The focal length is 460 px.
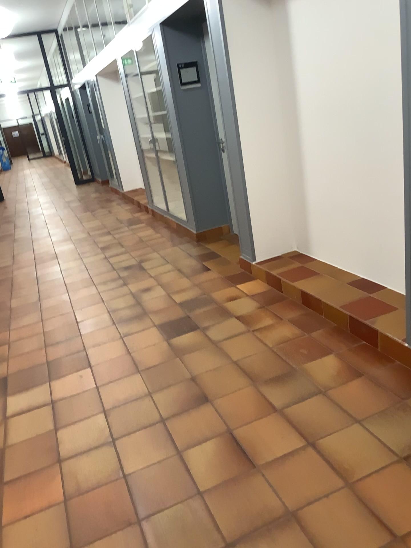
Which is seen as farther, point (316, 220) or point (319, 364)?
point (316, 220)

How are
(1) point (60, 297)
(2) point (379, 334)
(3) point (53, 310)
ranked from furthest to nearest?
(1) point (60, 297) → (3) point (53, 310) → (2) point (379, 334)

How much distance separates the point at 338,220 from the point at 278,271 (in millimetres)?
609

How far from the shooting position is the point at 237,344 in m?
2.77

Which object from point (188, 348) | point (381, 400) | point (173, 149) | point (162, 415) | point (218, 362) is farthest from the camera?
point (173, 149)

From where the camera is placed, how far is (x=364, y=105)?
2.62 metres

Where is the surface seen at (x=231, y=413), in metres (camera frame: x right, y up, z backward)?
(0.13, -0.70, -2.18)

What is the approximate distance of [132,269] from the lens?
4.44 metres

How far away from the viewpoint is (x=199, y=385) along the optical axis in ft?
8.01

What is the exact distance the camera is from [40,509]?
1.82 metres

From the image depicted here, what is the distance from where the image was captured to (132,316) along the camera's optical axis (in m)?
3.41

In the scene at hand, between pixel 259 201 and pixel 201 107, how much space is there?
1.57 m

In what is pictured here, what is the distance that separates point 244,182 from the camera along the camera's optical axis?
355 centimetres

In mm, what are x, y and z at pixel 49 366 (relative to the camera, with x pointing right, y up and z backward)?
(-1001, -632, -2934)

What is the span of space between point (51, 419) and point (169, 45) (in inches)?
143

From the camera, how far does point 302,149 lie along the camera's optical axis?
3.37m

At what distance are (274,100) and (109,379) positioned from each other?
2316mm

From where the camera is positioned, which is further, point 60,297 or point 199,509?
point 60,297

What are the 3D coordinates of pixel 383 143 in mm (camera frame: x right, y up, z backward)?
(1012, 705, -2576)

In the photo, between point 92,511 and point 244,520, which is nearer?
point 244,520

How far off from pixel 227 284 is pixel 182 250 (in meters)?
1.20

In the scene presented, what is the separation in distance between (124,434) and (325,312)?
1458mm

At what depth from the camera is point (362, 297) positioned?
2799 millimetres
